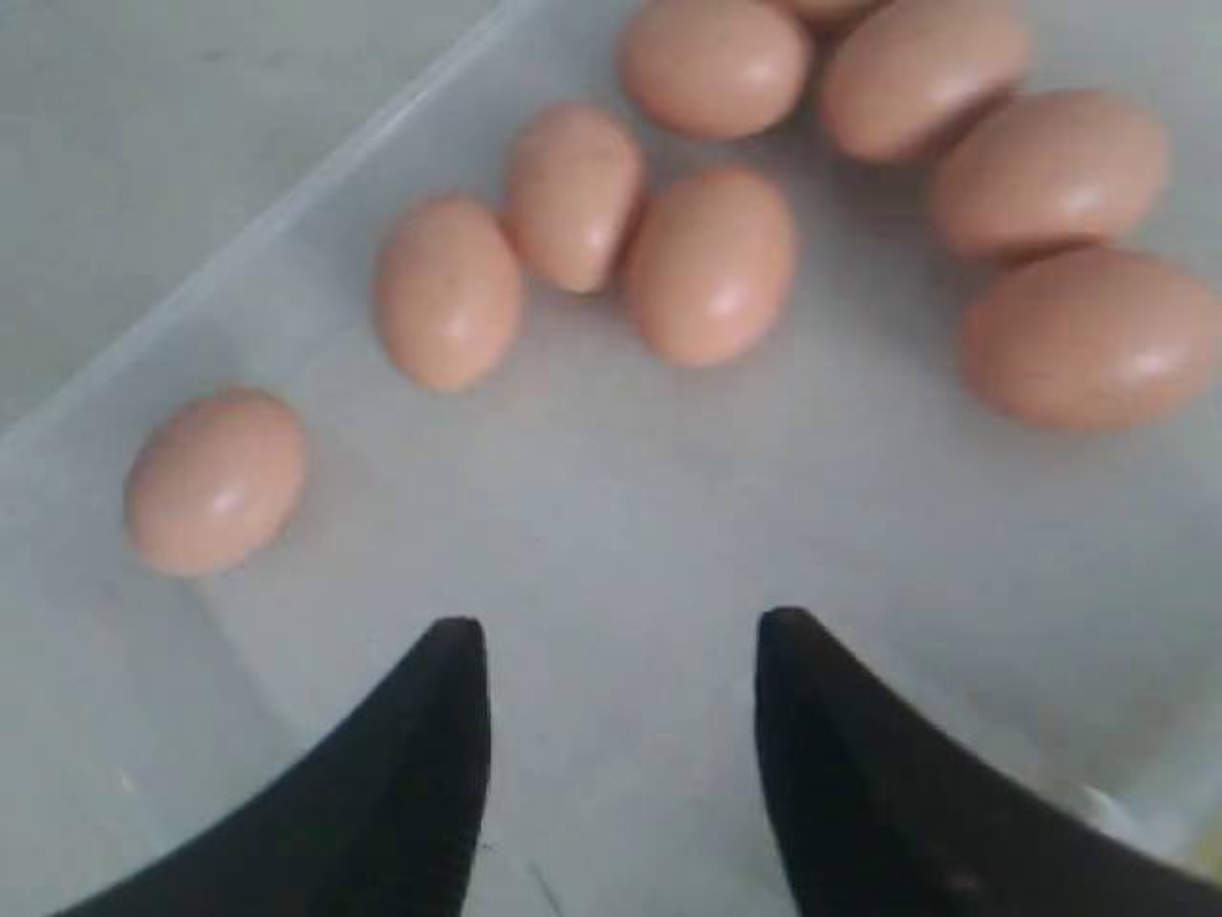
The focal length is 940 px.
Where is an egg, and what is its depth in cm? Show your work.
Position in the image: (707, 264)
Edges: (709, 172), (709, 365)
Size in pixels = 365 − 172 = 193 px
Actual size ≈ 5.2 cm
Distance = focal length × actual size ÷ size in pixels = 940 × 5.2 ÷ 193 = 25.3 cm
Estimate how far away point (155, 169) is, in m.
0.348
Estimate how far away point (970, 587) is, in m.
0.247
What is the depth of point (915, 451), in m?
0.259
